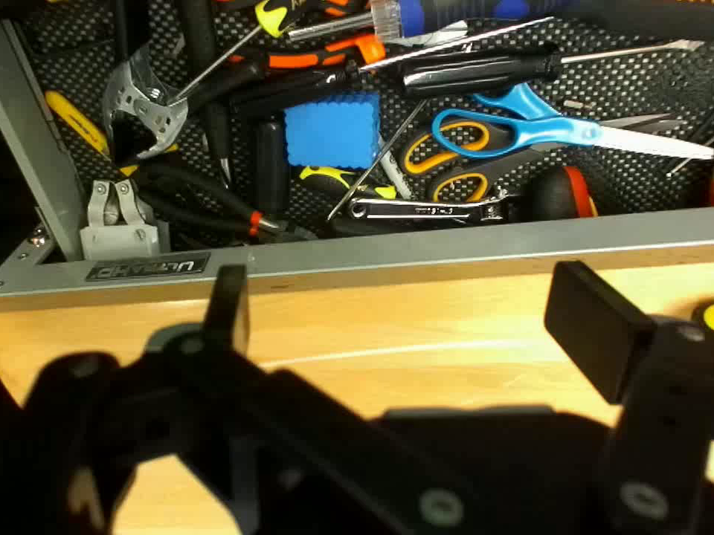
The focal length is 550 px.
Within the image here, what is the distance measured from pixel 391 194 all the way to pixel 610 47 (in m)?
0.185

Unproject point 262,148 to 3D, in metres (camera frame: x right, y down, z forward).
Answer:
(-0.071, -0.090, 0.408)

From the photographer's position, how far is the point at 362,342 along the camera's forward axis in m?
0.414

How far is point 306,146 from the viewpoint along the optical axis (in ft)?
1.345

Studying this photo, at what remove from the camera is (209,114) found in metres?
0.395

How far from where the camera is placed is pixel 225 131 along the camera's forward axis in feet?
1.327

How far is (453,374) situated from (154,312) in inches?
8.98

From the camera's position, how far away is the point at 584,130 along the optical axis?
414 mm

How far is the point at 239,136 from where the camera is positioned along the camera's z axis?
424 millimetres

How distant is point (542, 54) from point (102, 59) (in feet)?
1.032

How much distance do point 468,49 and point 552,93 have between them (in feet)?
0.266

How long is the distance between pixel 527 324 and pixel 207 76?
0.288m

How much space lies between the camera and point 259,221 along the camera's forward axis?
17.23 inches

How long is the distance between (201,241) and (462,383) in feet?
0.818

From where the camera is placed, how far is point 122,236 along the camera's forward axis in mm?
440

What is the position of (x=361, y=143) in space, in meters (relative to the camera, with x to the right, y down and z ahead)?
(0.003, -0.090, 0.400)

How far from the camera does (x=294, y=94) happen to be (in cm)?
38.2

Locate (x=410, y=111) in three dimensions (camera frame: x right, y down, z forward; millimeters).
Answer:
(40, -120, 423)
